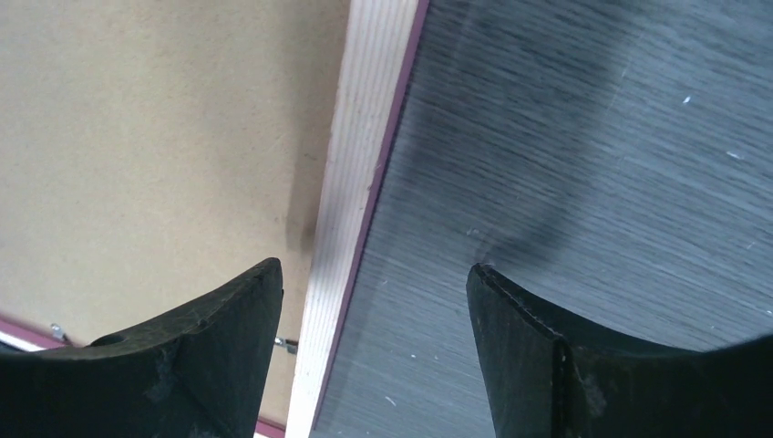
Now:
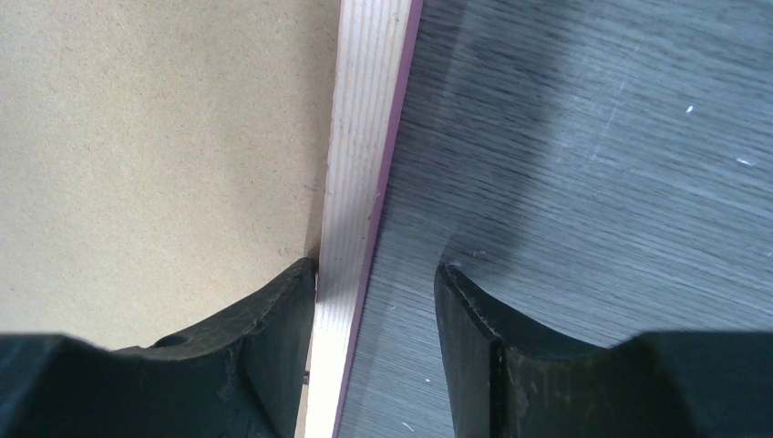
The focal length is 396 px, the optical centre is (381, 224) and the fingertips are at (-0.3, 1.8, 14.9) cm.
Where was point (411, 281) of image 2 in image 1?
[404, 257]
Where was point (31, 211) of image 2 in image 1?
[26, 167]
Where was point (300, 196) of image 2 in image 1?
[301, 165]
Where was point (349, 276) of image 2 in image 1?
[344, 247]
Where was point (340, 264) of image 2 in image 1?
[336, 234]
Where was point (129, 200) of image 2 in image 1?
[127, 160]
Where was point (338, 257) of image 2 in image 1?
[335, 227]
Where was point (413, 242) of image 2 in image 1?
[407, 217]
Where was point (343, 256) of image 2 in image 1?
[340, 226]
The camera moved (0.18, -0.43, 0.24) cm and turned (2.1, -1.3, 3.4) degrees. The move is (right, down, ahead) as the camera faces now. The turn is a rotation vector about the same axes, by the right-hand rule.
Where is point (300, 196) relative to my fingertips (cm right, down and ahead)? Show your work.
In image 1: (301, 165)
Lens distortion: small, but the point shifts too little to triangulate reliably
Depth ≈ 13.2 cm
Right of the camera = (x - centre x) × depth / focal length = (300 - 381) × 13.2 / 396 = -2.7 cm
Down from the camera = (y - centre y) × depth / focal length = (196 - 224) × 13.2 / 396 = -0.9 cm
Offset = (right, down, depth) - fingertips = (-2.7, -0.9, 13.2) - (-0.3, 1.8, 14.9) = (-2.4, -2.7, -1.7) cm
Between the fingers? no
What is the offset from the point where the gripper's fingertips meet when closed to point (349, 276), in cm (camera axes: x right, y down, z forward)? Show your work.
In image 1: (344, 247)
Lens distortion: small
With the camera's turn undone = (344, 247) rotated by (-2.1, 1.3, -3.4) degrees = (355, 263)
Parallax in y = 263 - 276 = -13 px
Pixels from centre = 263 - 224 = 39 px
Depth = (focal length × move down - pixels from centre × move ahead) / parallax = (396 × (-0.43) - 39 × 0.24) / (-13) = (-170.28 - 9.36) / (-13) = -179.64 / (-13) = 13.8 cm
Right of the camera = (x - centre x) × depth / focal length = (349 - 381) × 13.8 / 396 = -1.1 cm
Down from the camera = (y - centre y) × depth / focal length = (276 - 224) × 13.8 / 396 = 1.8 cm
Offset = (right, down, depth) - fingertips = (-1.1, 1.8, 13.8) - (-0.3, 1.8, 14.9) = (-0.8, 0.0, -1.1) cm
Between the fingers? yes
